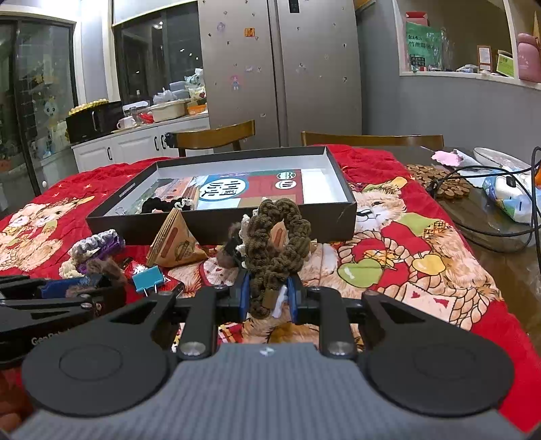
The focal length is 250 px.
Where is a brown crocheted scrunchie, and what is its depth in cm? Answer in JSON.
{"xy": [269, 272], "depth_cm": 13.7}
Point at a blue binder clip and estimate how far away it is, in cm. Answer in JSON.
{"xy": [149, 278], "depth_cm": 19.1}
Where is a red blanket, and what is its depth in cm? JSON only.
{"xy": [408, 236], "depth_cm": 23.1}
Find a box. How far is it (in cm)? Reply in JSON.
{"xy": [329, 205], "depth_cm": 22.7}
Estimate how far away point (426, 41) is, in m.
0.750
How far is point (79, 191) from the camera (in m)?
0.497
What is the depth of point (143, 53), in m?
1.814
